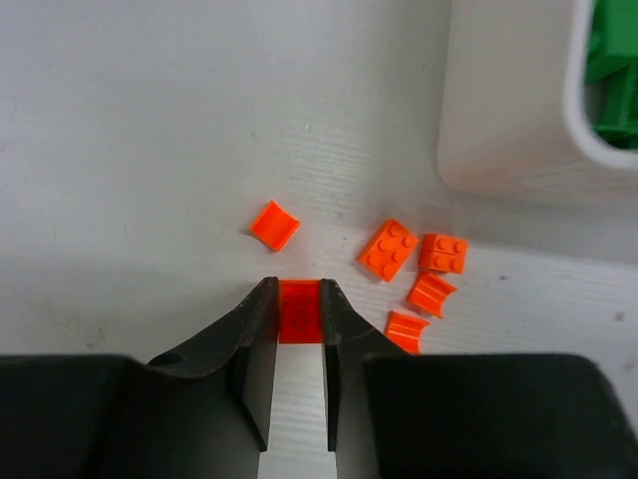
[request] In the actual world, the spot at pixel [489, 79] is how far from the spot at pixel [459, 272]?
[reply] 3.1 inches
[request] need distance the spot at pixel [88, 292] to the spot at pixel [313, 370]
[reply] 3.9 inches
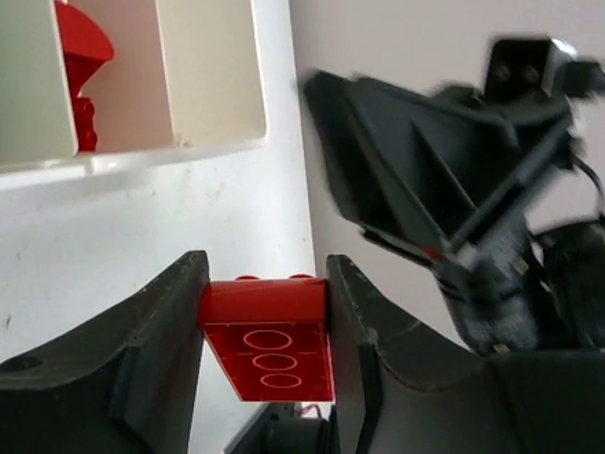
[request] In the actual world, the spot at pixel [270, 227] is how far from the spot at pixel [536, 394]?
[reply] 23.8 inches
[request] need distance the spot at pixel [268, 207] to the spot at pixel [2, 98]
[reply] 16.3 inches
